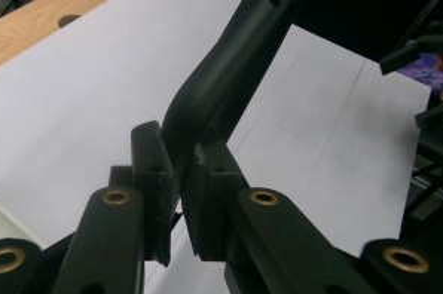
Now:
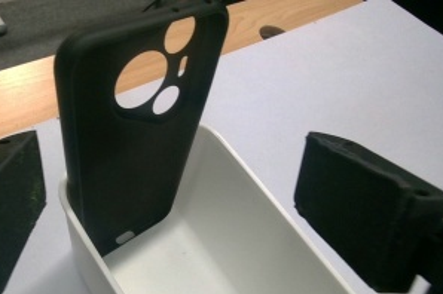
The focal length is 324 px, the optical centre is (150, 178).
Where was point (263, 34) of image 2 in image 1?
[61, 24]
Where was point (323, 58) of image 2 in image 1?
[111, 35]
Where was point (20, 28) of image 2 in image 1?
out of view
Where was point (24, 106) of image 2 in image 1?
out of view
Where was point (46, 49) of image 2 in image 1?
out of view
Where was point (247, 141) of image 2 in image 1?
[38, 131]
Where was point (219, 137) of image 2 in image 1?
out of view
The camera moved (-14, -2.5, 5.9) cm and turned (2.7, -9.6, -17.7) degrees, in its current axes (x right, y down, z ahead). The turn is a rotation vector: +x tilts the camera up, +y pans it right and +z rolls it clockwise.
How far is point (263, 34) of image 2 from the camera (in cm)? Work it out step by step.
Match in image 1: (61, 24)
Lens distortion: small
Without the rotation = (61, 24) rotated by (-2.7, 9.6, 17.7) degrees = (164, 34)
Shift in x = 164 - 263 = -99 px
Pixels from centre = 164 - 150 = 14 px
Depth = (focal length * move right - pixels from centre * move ahead) / shift = (324 * (-14) - 14 * 5.9) / (-99) = (-4536 - 82.6) / (-99) = -4618.6 / (-99) = 46.7 cm
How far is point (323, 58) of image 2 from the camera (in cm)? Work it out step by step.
Match in image 1: (111, 35)
Lens distortion: small
Without the rotation = (111, 35) rotated by (-2.7, 9.6, 17.7) degrees = (207, 55)
Shift in x = 207 - 323 = -116 px
Pixels from centre = 207 - 150 = 57 px
Depth = (focal length * move right - pixels from centre * move ahead) / shift = (324 * (-14) - 57 * 5.9) / (-116) = (-4536 - 336.3) / (-116) = -4872.3 / (-116) = 42.0 cm
